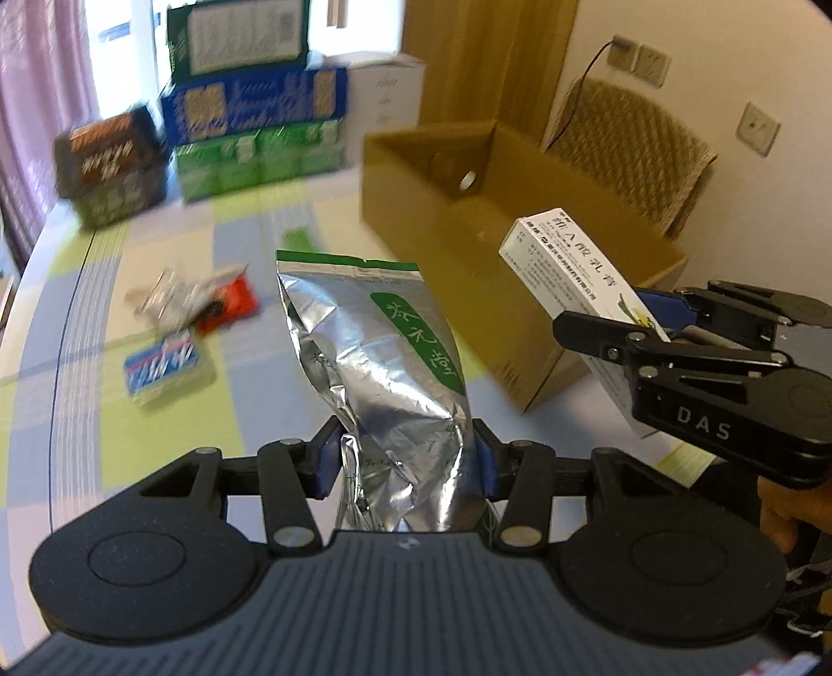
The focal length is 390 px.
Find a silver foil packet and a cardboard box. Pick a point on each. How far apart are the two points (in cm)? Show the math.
Silver foil packet: at (371, 334), depth ≈ 14.0 cm
Cardboard box: at (440, 224), depth ≈ 34.7 cm
Gap in the image plane ≈ 10.9 cm
Depth gap = 34.7 - 14.0 = 20.7 cm
Straight-line distance = √(gap in the image plane² + depth gap²) = √(10.9² + 20.7²) = 23.4 cm
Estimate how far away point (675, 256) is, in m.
0.338
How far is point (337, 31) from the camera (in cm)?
82.3
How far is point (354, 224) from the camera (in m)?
0.510
